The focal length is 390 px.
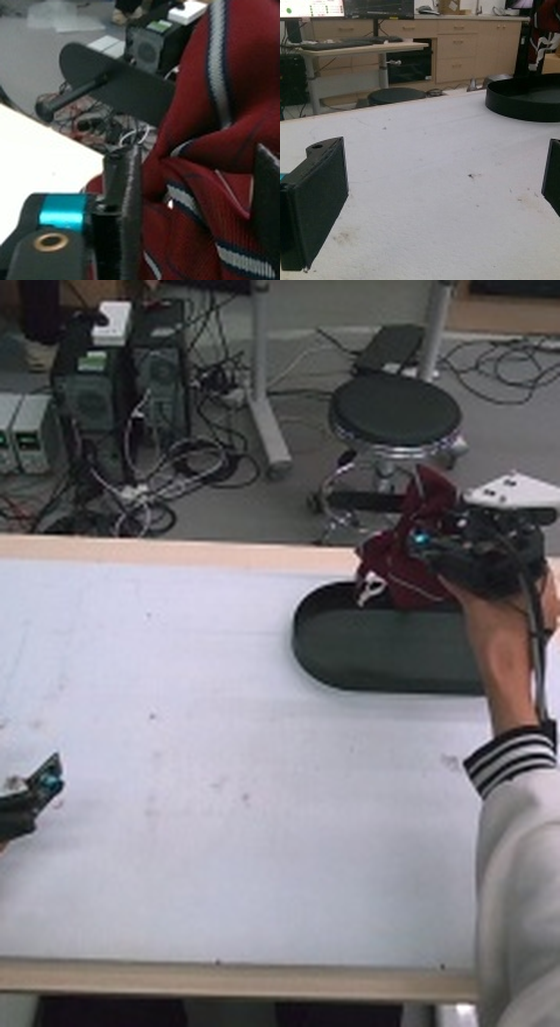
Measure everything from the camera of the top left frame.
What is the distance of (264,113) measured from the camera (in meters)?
0.114

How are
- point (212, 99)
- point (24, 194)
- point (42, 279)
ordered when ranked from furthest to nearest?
point (24, 194) > point (212, 99) > point (42, 279)

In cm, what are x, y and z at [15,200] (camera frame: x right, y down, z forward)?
(-11.4, 5.5, 35.9)

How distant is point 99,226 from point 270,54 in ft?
0.254

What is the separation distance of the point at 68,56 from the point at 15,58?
1.877 meters

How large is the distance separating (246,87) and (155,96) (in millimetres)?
54

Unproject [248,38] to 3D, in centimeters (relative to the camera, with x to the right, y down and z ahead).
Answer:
(3.4, -3.1, 12.1)

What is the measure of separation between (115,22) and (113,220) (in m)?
2.456

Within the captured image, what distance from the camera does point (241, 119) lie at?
0.125 meters

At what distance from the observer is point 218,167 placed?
0.118 m

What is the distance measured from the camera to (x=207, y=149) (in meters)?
0.121

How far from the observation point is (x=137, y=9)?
2377 millimetres

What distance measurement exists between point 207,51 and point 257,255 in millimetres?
67

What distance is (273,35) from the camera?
117 mm

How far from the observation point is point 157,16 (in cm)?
160.5

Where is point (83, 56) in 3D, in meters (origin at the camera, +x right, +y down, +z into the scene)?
(-0.026, -0.038, 0.183)

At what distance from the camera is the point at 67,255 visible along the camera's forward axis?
2.51 inches

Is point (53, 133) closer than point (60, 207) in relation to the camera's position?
No

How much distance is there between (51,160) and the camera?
1.341ft

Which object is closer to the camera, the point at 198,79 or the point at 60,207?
the point at 60,207

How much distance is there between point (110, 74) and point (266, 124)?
90 millimetres

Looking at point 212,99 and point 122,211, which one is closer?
point 122,211

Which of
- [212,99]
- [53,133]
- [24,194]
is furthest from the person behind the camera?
[53,133]
